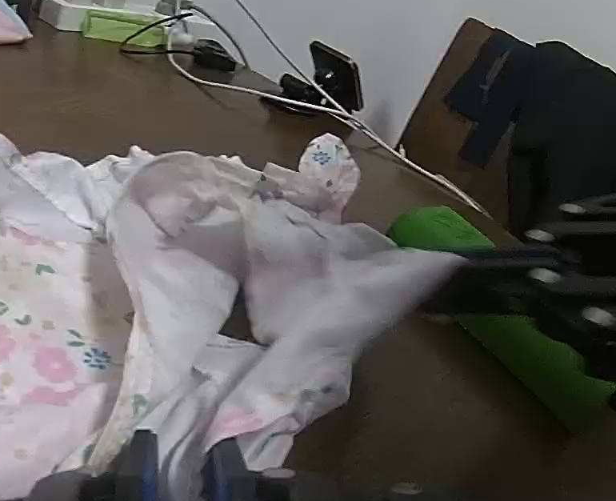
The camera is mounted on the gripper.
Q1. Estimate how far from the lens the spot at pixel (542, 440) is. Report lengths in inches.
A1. About 10.4 inches.

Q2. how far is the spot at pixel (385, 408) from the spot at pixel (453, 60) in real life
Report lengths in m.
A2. About 0.867 meters.

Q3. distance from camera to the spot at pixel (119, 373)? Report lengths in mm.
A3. About 163 millimeters.

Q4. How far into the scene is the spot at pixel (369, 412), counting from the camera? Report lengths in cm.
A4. About 22.9 centimeters.

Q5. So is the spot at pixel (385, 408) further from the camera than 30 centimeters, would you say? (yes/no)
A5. No.

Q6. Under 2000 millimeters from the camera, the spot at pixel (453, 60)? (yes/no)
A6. Yes.

